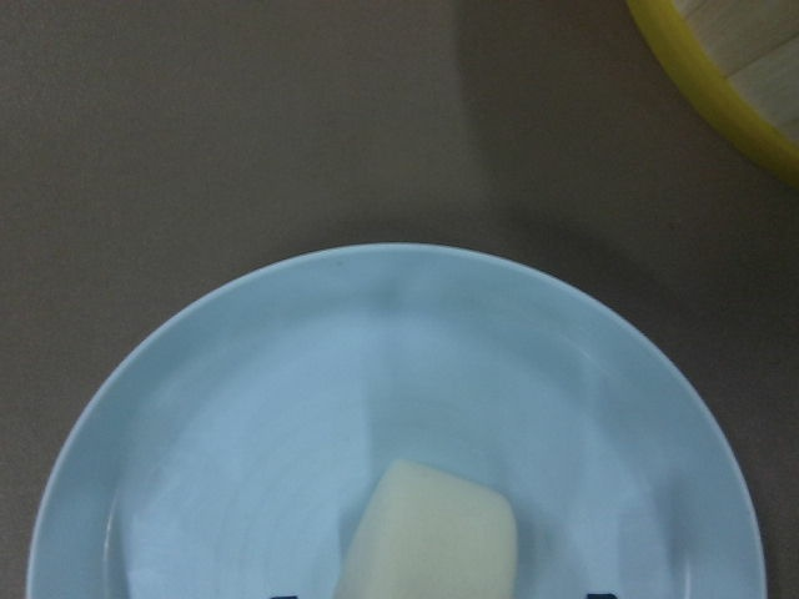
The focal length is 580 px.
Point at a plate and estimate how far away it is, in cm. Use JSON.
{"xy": [217, 468], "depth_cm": 15.7}
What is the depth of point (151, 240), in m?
0.159
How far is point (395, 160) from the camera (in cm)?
15.9
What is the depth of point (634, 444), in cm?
15.3
